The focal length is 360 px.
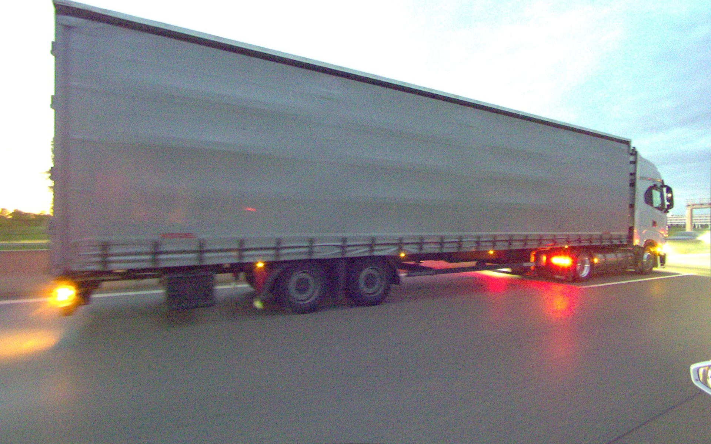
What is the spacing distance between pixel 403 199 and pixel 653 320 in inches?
181

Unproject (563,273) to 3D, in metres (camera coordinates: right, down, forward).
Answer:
(5.34, 1.23, 9.50)

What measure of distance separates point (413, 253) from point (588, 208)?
6.10m

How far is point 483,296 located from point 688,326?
3243 millimetres

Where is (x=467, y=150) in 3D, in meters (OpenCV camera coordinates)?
(2.27, -1.48, 7.60)

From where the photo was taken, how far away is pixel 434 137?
7.17m

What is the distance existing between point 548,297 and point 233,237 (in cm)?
659

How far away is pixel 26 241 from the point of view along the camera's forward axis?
4.14 m

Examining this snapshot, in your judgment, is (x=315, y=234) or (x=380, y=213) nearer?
(x=315, y=234)

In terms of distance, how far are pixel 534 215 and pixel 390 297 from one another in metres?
4.14

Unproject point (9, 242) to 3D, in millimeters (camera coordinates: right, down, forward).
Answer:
(-3798, 188, 3965)

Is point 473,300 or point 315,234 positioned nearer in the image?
point 315,234

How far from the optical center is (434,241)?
23.5 ft

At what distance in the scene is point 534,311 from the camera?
21.4 feet

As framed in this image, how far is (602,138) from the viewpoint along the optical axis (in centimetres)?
1013

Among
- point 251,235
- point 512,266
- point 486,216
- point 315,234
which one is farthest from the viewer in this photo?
point 512,266

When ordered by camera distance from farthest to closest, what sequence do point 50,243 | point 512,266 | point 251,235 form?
point 512,266
point 251,235
point 50,243

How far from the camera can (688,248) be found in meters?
23.0

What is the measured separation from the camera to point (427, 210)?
708cm

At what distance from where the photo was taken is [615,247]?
1089 cm

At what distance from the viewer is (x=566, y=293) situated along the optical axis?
8240 mm

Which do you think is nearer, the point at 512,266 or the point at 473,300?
the point at 473,300

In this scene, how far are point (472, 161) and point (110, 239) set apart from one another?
6.51 metres
